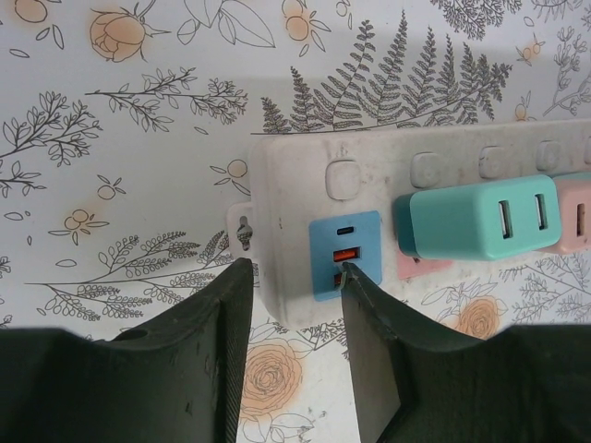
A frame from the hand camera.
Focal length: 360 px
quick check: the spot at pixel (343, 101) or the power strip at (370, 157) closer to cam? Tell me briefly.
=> The power strip at (370, 157).
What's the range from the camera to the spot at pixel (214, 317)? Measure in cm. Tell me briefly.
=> The depth is 8.7 centimetres.
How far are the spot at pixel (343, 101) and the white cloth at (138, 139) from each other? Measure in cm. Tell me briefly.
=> That's roughly 9.4 centimetres.
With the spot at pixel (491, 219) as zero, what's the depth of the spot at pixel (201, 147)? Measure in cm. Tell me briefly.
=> by 3.0 centimetres
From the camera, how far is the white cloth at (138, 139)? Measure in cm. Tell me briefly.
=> Approximately 13.9 centimetres.
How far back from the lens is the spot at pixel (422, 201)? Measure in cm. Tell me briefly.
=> Depth: 14.0 centimetres.
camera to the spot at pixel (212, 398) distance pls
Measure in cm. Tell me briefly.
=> That's 8.1 centimetres.
